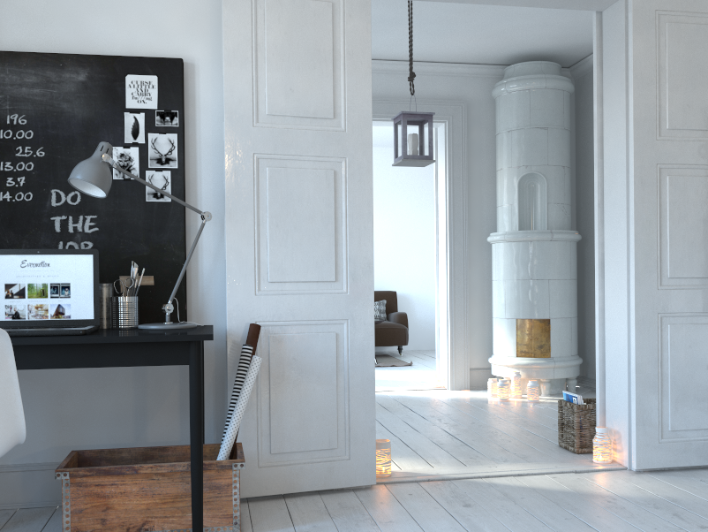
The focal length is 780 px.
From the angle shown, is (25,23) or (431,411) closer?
(25,23)

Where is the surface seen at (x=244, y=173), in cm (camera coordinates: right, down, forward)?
(-47, -39, 334)

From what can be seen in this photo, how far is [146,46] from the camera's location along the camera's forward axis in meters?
3.44

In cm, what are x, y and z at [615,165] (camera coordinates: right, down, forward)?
(131, -50, 394)

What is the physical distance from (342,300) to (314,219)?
1.23 feet

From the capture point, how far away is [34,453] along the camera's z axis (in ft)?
10.9

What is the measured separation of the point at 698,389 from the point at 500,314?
2748mm

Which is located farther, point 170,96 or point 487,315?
point 487,315

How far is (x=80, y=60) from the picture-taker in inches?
132

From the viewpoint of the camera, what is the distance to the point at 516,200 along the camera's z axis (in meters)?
6.44

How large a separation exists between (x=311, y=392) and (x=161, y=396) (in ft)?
2.14

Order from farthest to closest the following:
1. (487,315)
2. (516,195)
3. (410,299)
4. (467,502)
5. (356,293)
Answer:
(410,299), (487,315), (516,195), (356,293), (467,502)

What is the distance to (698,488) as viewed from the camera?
345 cm

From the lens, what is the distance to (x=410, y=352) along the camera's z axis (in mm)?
10565

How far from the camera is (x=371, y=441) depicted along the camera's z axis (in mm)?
3497

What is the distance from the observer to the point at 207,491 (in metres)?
2.85

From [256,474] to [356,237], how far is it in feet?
3.66

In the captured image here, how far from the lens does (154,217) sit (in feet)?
11.1

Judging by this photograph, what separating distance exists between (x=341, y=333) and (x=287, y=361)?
27 cm

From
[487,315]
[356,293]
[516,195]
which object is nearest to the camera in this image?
[356,293]

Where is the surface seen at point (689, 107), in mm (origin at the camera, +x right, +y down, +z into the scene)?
(1623, -767, 3809)

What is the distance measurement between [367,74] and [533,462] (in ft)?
6.82
